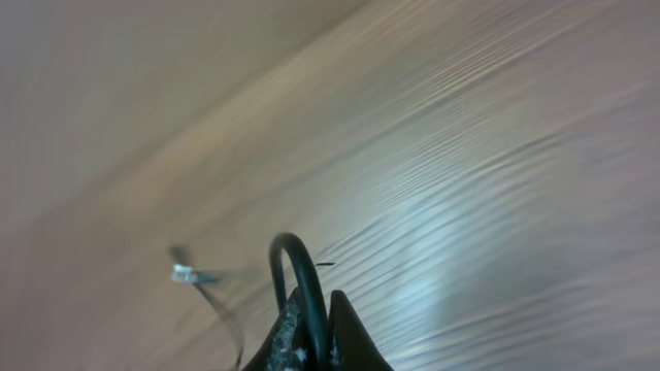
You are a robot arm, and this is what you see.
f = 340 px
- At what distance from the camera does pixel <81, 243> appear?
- 20.2 inches.
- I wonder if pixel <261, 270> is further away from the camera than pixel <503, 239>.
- Yes.
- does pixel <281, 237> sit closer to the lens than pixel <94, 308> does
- Yes.
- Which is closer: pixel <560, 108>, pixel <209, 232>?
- Pixel <560, 108>.
